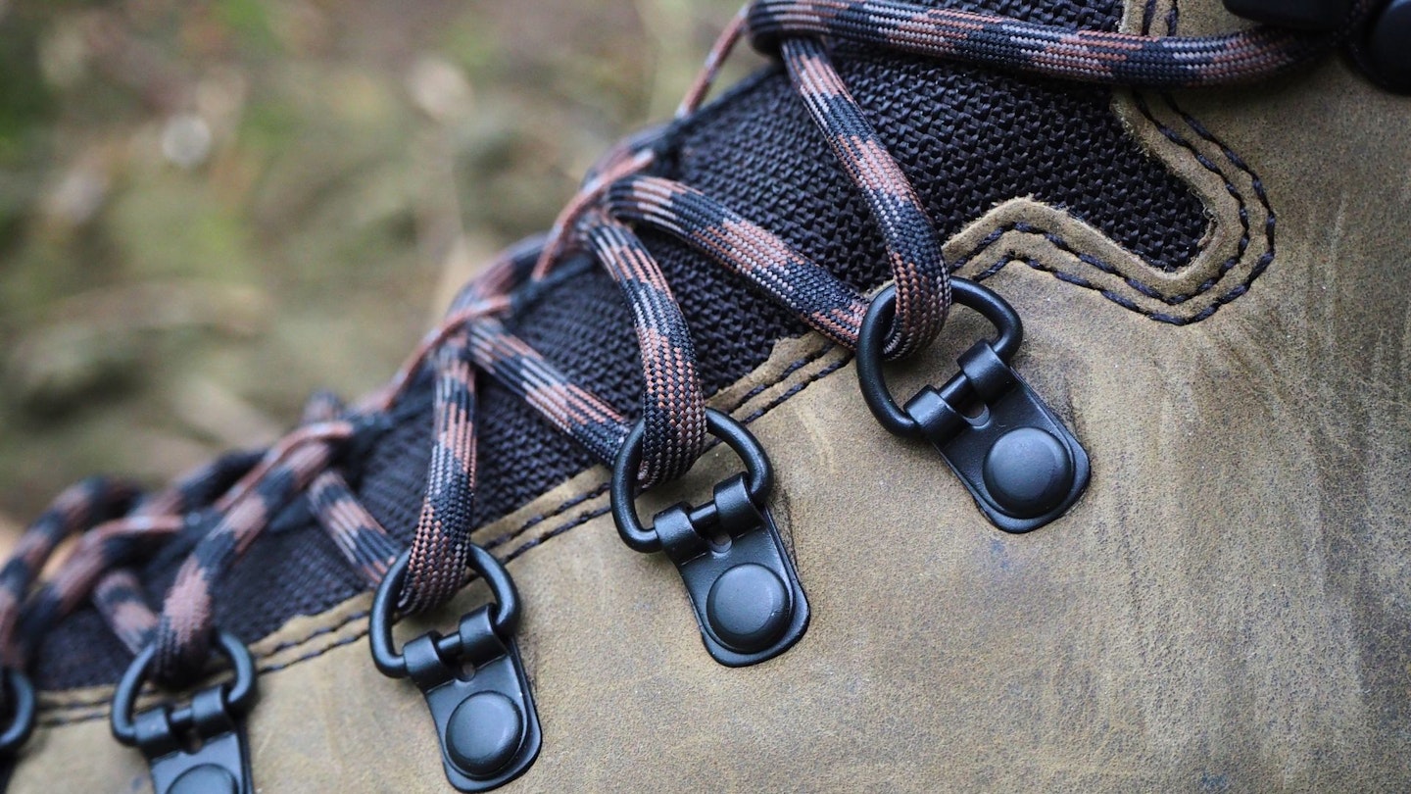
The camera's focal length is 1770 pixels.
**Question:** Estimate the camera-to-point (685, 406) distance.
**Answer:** 17.3 cm

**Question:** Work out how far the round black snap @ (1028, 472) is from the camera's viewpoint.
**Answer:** 16.5 cm

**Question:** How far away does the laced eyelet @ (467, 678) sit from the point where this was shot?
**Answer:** 17.9 cm

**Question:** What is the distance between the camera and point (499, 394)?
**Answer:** 19.4 cm

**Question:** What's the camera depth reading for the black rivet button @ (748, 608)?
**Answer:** 16.9 cm

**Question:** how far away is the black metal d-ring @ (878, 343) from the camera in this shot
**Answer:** 16.9 cm

